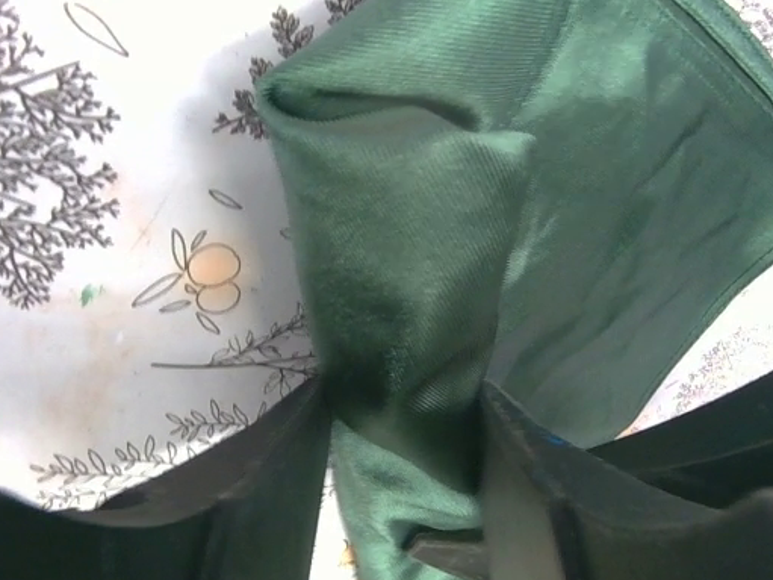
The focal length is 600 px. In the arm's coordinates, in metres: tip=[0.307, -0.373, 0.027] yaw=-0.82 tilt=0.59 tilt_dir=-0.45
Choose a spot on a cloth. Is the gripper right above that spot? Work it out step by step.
Cloth: pixel (543, 152)
Where the gripper would land: (397, 392)
Error right in the picture: about 0.042 m
Error up in the picture: about 0.052 m
Picture right, in the arm's axes = (cos(yaw), sin(yaw)) = (cos(-0.82), sin(-0.82)) = (0.682, -0.731)
Picture up, in the arm's axes = (-sin(yaw), cos(yaw)) = (0.731, 0.682)
Move = error right * picture right + error up * picture up = 0.042 * (0.682, -0.731) + 0.052 * (0.731, 0.682) = (0.067, 0.005) m
New position = tip + move = (0.307, -0.373) + (0.067, 0.005) = (0.374, -0.368) m
Length of the move = sqrt(0.067^2 + 0.005^2) = 0.067 m
Lined up (within 0.02 m)? 0.067 >= 0.02, so no
